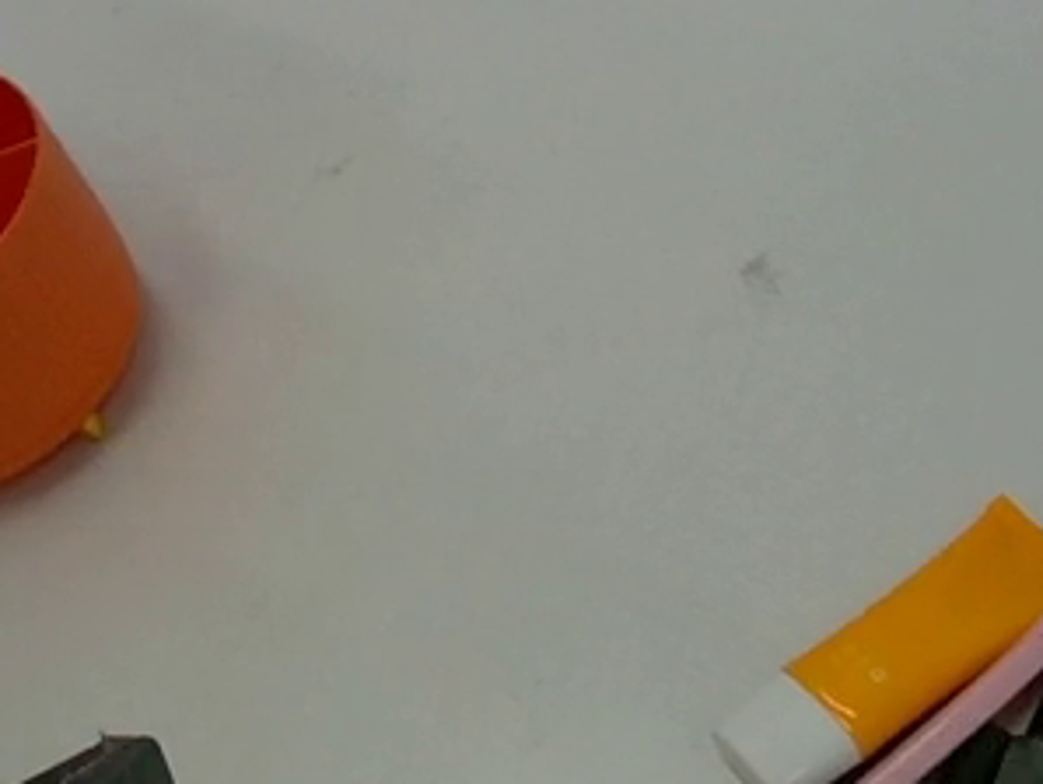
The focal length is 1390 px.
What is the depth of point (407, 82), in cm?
58.5
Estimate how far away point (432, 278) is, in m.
0.523
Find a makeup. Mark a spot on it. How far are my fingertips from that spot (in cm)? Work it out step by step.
Where the fingertips would meet: at (572, 769), depth ≈ 14.9 cm
Makeup: at (999, 579), depth ≈ 39.5 cm
Ahead = object depth - fingertip depth = 39.5 - 14.9 = 24.6 cm
Right of the fingertips ≈ 12.2 cm
Down from the fingertips ≈ -2.0 cm
Straight-line distance = √(ahead² + right² + down²) = √(24.6² + 12.2² + (-2.0)²) = 27.5 cm
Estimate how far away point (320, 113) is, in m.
0.589
